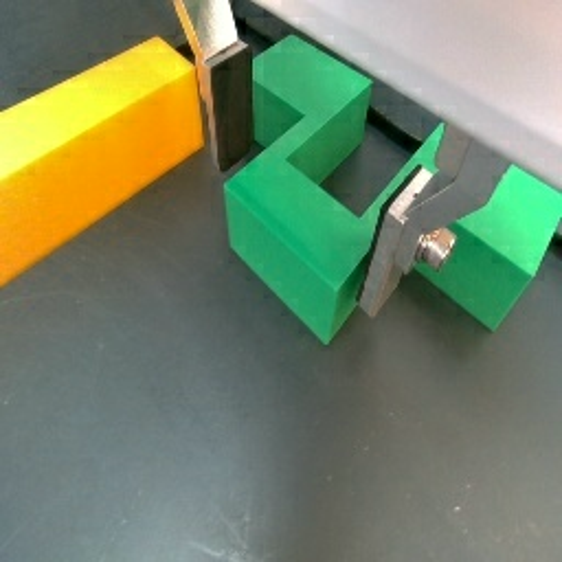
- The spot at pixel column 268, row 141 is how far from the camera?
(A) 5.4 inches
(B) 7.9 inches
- (B)
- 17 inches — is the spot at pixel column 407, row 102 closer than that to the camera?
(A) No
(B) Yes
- (B)
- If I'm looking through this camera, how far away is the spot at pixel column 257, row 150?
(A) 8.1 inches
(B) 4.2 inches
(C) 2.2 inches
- (A)
